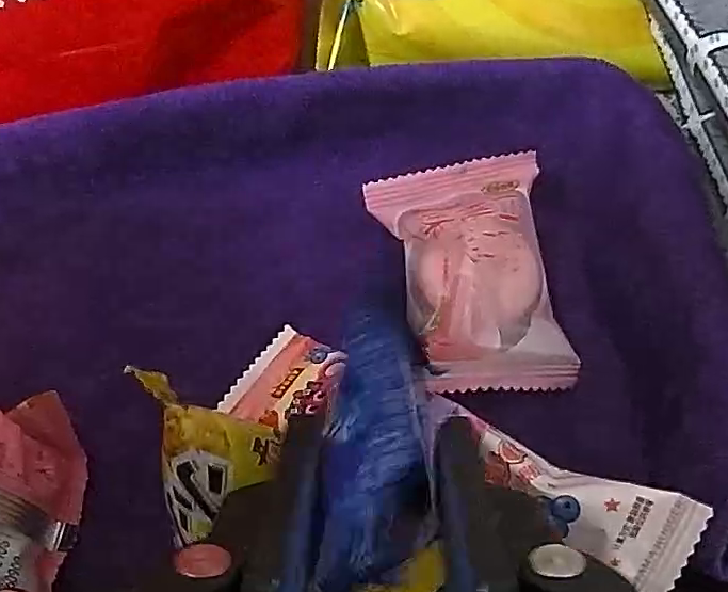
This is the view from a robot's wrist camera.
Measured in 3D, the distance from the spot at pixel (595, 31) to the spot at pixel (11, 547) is 255 mm.
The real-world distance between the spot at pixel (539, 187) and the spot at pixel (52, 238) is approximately 174 mm.
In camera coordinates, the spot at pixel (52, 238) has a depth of 226 mm.
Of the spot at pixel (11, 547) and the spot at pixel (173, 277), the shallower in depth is the spot at pixel (11, 547).
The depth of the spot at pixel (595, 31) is 224 mm.
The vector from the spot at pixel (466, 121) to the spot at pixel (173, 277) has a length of 110 mm.
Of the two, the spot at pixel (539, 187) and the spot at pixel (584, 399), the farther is the spot at pixel (539, 187).
